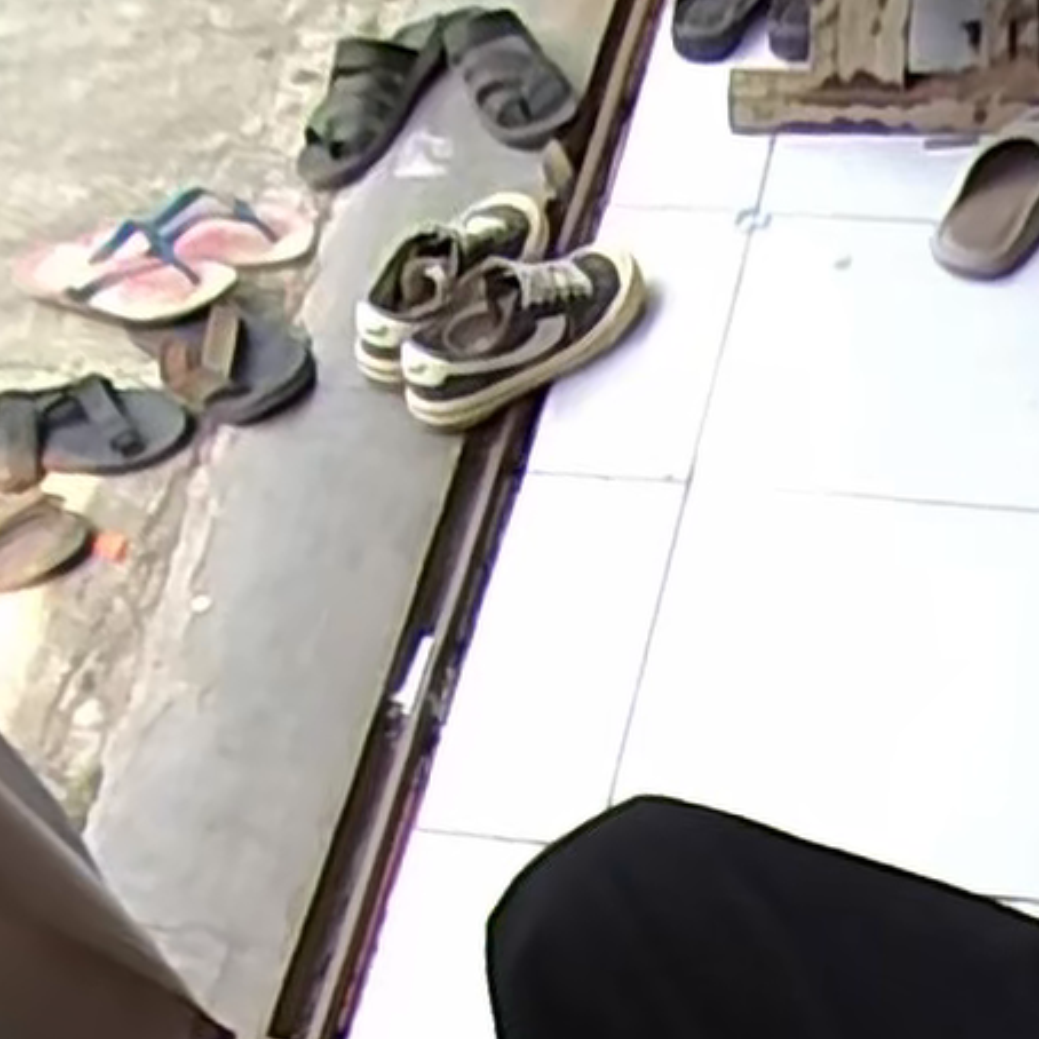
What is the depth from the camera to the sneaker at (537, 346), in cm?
151.1
